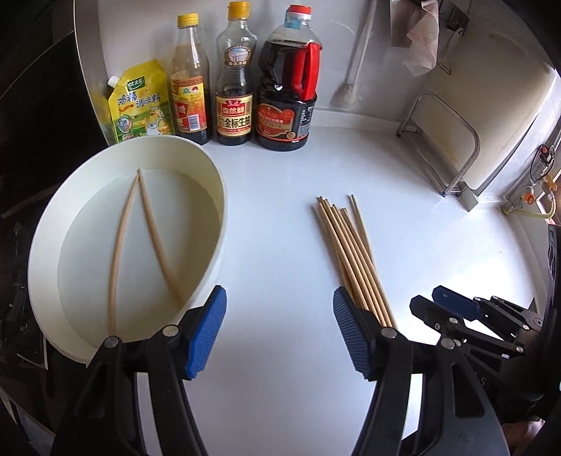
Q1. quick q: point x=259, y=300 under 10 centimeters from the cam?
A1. No.

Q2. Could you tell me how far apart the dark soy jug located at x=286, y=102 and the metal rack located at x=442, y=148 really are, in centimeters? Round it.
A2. ~36 centimeters

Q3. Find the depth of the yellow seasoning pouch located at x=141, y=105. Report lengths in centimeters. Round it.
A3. About 28 centimeters.

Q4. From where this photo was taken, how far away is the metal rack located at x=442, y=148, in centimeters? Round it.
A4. The metal rack located at x=442, y=148 sits about 35 centimeters away.

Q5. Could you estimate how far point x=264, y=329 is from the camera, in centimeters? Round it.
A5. Depth: 21 centimeters.

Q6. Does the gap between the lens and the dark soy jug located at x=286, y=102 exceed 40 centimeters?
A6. No.

